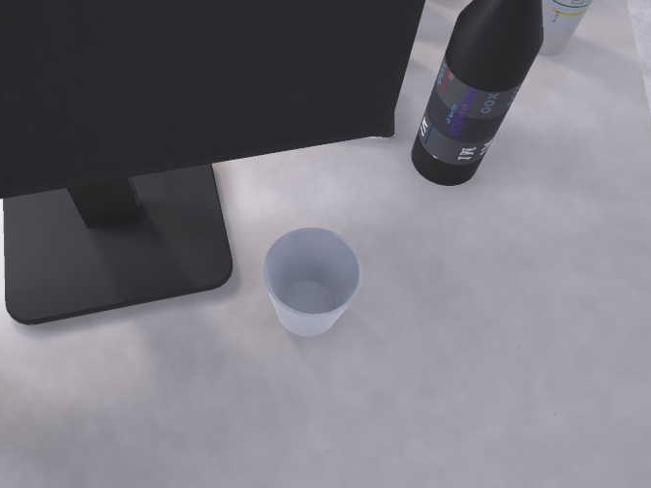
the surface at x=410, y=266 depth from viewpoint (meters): 0.636
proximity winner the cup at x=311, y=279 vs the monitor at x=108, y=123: monitor
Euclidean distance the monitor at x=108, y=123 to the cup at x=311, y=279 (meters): 0.245
